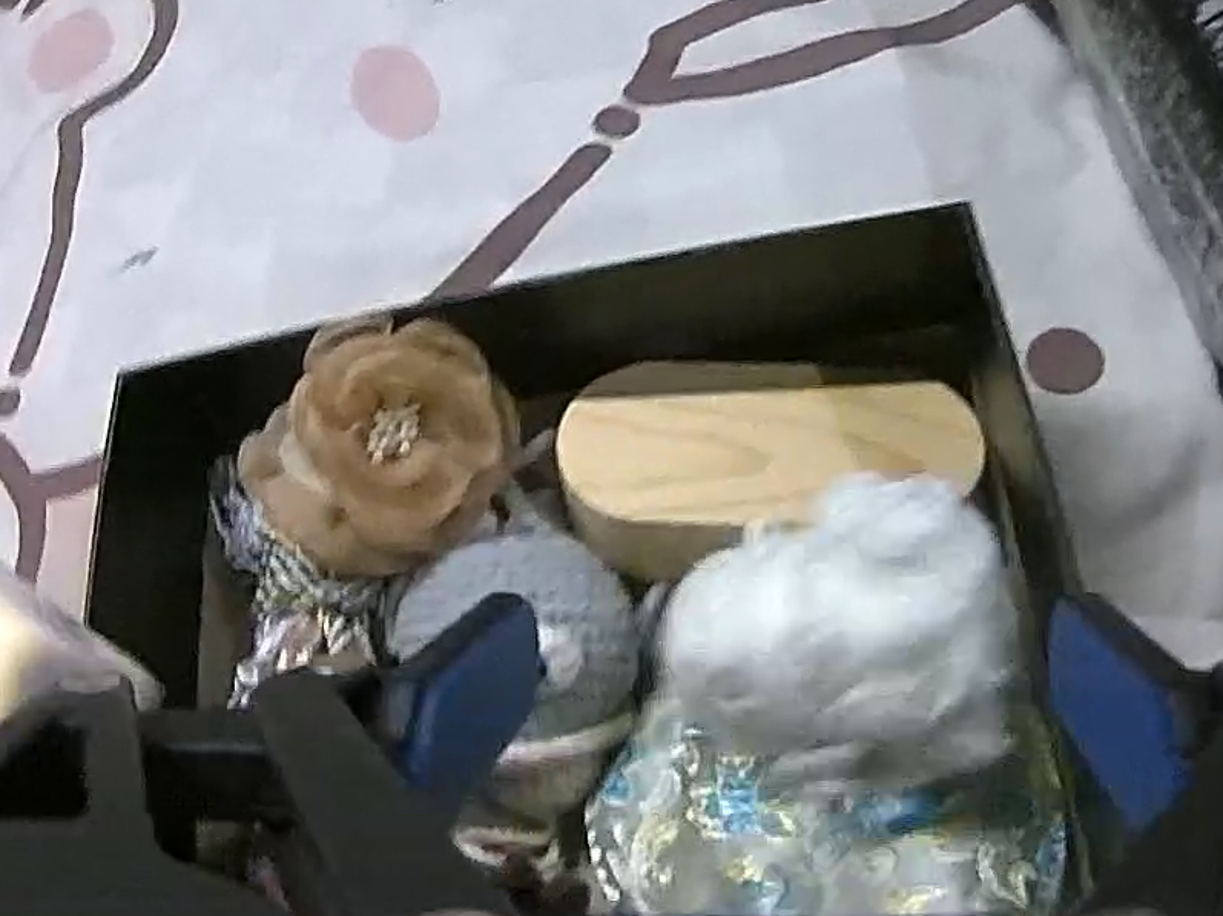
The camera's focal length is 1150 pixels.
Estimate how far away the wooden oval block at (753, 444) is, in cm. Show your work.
Real span: about 8.7 cm
Opposite edges: (565, 499), (950, 388)
Apparent span = sqrt((950 - 565)^2 + (499 - 388)^2) = 401 px
Depth = focal length * real span / apparent span = 1150 * 8.7 / 401 = 25.0 cm
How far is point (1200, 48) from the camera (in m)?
0.235
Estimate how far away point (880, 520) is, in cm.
21.3
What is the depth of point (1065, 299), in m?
0.289
